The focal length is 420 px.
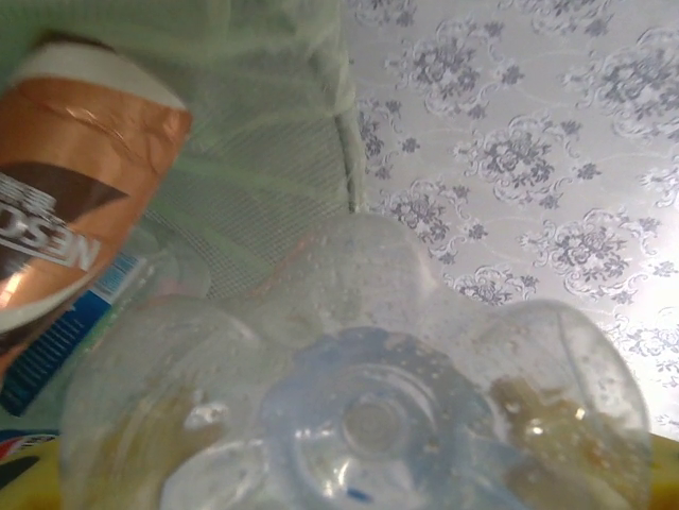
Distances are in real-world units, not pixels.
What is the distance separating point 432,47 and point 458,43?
0.063ft

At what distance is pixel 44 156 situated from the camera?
0.14 metres

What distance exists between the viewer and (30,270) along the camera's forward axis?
0.452 ft

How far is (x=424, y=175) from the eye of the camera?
33.5 cm

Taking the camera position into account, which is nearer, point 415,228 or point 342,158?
point 342,158

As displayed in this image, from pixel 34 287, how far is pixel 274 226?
0.12 metres

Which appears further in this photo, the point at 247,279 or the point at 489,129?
the point at 489,129

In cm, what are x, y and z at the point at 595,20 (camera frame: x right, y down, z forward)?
(16.4, -15.3, 26.8)

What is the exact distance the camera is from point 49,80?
13.9 cm

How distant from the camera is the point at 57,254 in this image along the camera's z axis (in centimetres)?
14.2

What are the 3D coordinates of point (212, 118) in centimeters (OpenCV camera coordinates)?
(-6.0, -6.2, 18.9)

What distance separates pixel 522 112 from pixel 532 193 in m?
0.06

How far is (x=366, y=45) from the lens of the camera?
1.068ft

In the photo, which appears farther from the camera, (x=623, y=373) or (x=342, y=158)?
(x=623, y=373)

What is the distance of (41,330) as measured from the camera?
6.24 inches

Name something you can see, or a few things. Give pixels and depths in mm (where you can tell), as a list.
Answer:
- orange-labelled bottle (74, 202): 141 mm
- clear bottle (361, 393)

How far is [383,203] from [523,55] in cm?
14.8

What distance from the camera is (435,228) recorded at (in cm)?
34.3
